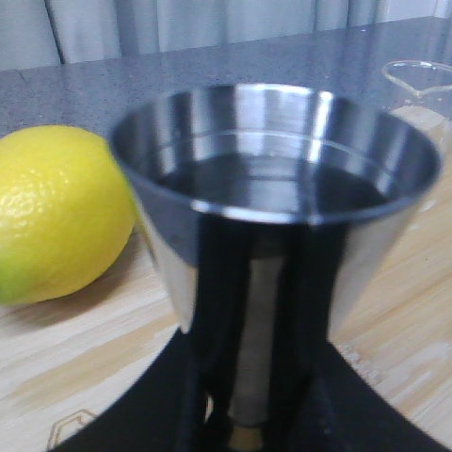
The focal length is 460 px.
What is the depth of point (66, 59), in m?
0.536
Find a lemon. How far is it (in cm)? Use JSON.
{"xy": [40, 211], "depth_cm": 16.2}
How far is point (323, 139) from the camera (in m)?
0.095
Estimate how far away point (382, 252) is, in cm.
6.1
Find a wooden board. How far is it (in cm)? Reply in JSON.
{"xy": [447, 333], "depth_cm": 19.0}
